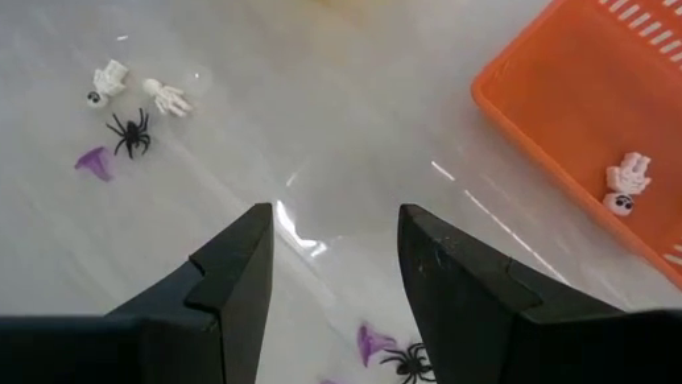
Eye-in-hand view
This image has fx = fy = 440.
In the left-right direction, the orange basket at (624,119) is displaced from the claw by 6.7 inches to the right.
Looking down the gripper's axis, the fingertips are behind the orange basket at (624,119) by 5.5 inches.
